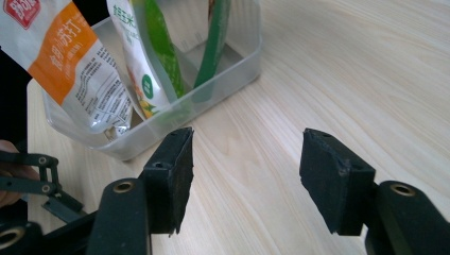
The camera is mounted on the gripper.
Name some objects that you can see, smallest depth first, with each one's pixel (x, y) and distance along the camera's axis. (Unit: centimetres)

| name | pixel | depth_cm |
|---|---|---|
| orange white snack bag | [51, 39] | 19.6 |
| green white food packet | [151, 96] | 24.3 |
| clear plastic bin | [239, 66] | 25.9 |

